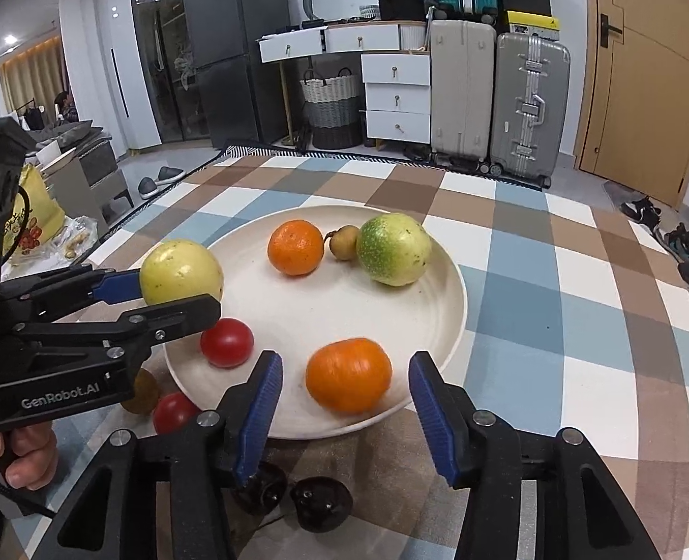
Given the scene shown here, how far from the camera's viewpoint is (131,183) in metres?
2.08

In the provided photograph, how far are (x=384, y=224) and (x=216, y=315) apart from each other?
12.9cm

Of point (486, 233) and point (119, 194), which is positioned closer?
point (486, 233)

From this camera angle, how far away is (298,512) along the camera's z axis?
0.12 m

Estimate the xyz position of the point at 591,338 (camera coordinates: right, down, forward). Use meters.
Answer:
(0.198, 0.046, 0.189)

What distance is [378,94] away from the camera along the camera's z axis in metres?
1.59

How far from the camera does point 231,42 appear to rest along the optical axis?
5.159 ft

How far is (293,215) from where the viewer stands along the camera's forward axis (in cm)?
29.4

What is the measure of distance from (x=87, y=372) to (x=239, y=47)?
7.447 ft

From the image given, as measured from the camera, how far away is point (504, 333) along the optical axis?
0.21 m

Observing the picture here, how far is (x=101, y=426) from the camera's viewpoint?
0.16 metres

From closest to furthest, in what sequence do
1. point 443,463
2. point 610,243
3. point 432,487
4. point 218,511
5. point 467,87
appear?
point 218,511, point 443,463, point 432,487, point 610,243, point 467,87

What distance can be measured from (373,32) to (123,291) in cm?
185.1

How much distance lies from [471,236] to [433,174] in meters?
0.15

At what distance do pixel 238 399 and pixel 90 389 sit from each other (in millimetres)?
66

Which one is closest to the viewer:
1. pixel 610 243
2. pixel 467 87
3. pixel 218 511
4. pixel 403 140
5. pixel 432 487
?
pixel 218 511

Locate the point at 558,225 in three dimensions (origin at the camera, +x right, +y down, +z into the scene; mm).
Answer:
(252, -65, 302)

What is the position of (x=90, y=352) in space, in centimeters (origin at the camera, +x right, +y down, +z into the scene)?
(-10.0, 2.8, 9.0)

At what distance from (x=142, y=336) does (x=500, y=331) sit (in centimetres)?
22.6

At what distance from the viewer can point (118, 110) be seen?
8.465 ft

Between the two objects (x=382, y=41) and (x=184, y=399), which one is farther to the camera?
(x=382, y=41)

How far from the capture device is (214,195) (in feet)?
1.39

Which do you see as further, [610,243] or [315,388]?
[610,243]
